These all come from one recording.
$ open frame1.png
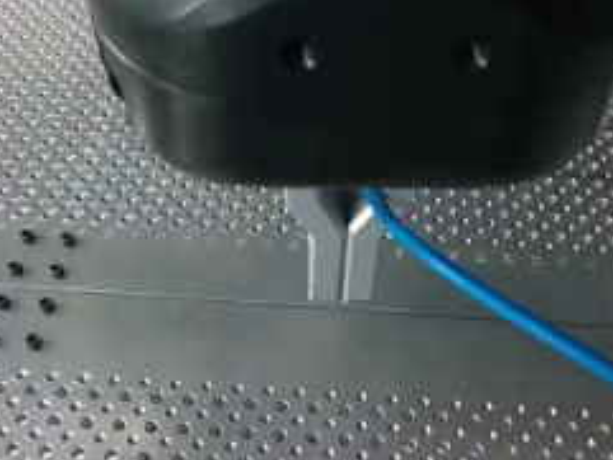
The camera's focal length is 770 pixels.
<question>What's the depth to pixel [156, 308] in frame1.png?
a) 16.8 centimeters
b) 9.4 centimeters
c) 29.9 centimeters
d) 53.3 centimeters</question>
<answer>d) 53.3 centimeters</answer>
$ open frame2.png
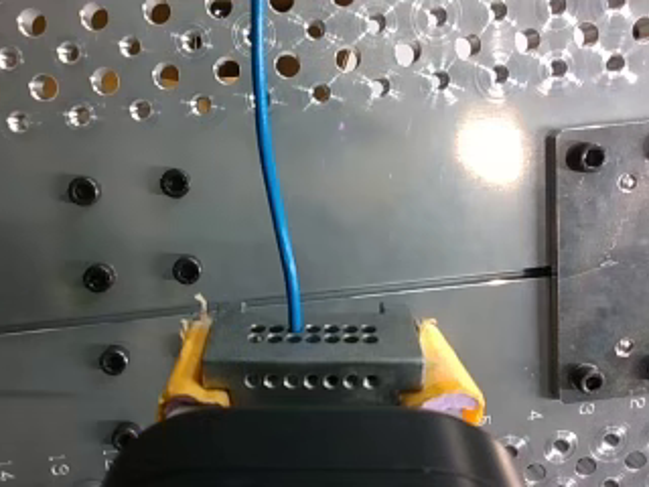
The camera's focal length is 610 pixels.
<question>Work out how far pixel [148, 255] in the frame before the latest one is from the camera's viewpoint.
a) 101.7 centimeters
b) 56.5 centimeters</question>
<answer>b) 56.5 centimeters</answer>
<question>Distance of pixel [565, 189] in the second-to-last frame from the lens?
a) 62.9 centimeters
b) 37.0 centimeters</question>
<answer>a) 62.9 centimeters</answer>
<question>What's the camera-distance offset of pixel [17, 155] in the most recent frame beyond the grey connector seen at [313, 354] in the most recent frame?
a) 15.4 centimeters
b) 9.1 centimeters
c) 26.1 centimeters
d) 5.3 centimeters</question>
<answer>b) 9.1 centimeters</answer>
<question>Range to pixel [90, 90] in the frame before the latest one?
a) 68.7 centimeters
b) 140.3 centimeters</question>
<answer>a) 68.7 centimeters</answer>
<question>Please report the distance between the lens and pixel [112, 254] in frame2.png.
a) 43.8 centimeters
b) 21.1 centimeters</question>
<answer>b) 21.1 centimeters</answer>
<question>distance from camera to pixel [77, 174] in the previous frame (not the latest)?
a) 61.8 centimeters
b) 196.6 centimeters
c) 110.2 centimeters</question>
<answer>a) 61.8 centimeters</answer>
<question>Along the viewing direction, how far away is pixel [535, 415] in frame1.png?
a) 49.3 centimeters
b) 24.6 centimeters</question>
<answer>a) 49.3 centimeters</answer>
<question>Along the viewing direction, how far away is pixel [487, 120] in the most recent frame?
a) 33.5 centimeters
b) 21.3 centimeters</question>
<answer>b) 21.3 centimeters</answer>
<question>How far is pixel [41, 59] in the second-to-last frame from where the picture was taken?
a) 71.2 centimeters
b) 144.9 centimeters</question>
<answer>a) 71.2 centimeters</answer>
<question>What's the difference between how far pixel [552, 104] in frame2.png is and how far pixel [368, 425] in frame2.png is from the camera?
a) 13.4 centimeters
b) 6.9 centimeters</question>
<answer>a) 13.4 centimeters</answer>
